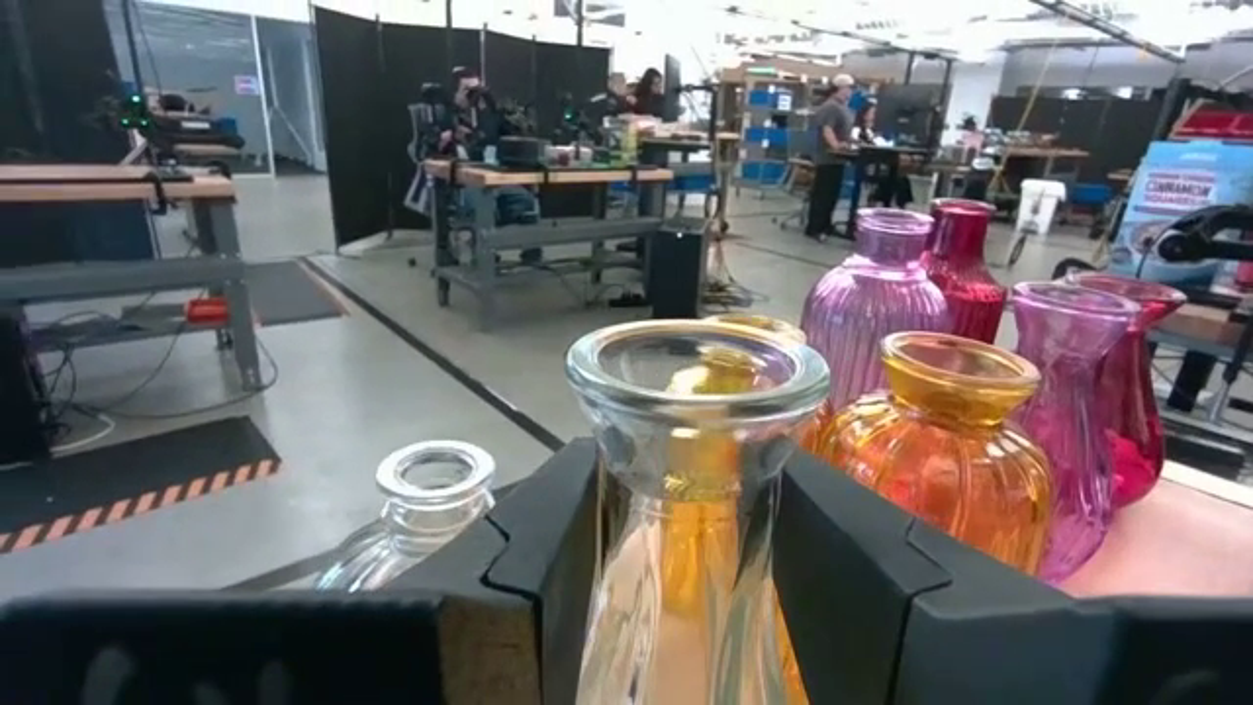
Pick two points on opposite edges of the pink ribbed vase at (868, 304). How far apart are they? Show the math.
True span ≈ 5.4 cm
Opposite edges: (802, 317), (938, 291)
Span in pixels = √((938 − 802)² + (317 − 291)²) = 138 px
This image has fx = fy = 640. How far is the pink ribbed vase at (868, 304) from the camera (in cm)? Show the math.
Depth = focal length × true span ÷ span in pixels = 640 × 5.4 ÷ 138 = 25.0 cm
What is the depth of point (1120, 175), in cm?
494.9
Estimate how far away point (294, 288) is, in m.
3.787
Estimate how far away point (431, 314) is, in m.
3.554
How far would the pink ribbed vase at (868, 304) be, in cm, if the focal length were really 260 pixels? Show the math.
Depth = focal length × true span ÷ span in pixels = 260 × 5.4 ÷ 138 = 10.2 cm
